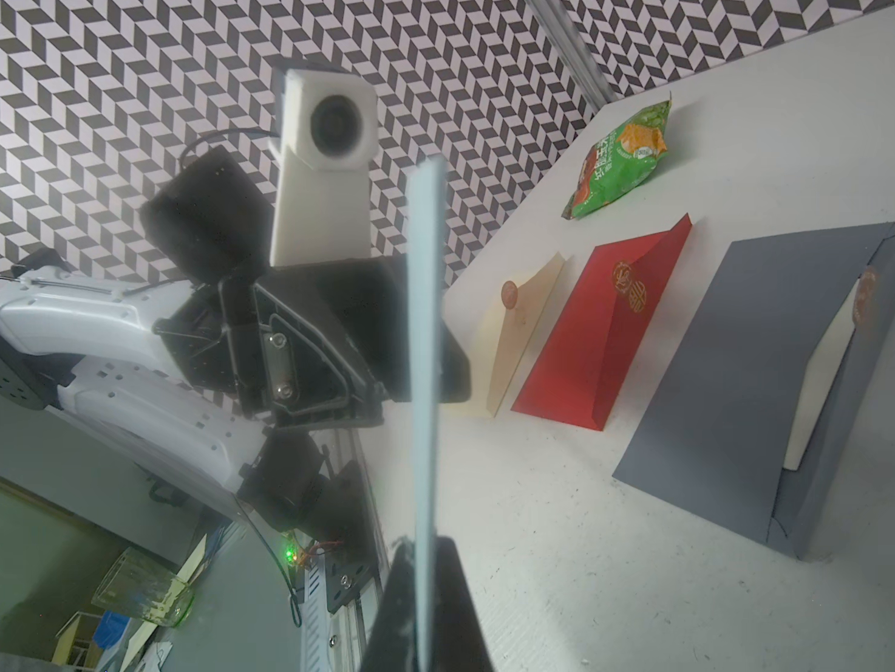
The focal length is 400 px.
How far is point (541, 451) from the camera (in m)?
0.35
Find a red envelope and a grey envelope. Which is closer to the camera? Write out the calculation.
Red envelope: pixel (573, 384), depth ≈ 36.2 cm
Grey envelope: pixel (707, 450), depth ≈ 25.4 cm
Depths: 25.4 < 36.2
Answer: grey envelope
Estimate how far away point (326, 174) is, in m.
0.18
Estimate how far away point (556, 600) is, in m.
0.26
